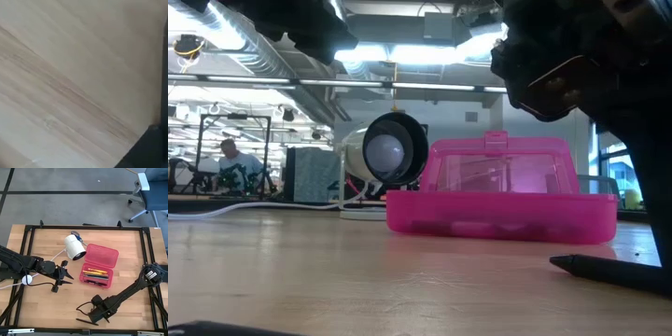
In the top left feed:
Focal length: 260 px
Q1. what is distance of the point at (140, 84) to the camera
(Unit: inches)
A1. 3 in

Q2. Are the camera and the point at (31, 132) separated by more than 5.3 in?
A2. No

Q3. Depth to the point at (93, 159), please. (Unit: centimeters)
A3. 10 cm

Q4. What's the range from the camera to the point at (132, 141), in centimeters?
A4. 9 cm

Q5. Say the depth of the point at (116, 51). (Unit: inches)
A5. 3 in

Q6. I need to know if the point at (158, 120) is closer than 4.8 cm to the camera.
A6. No

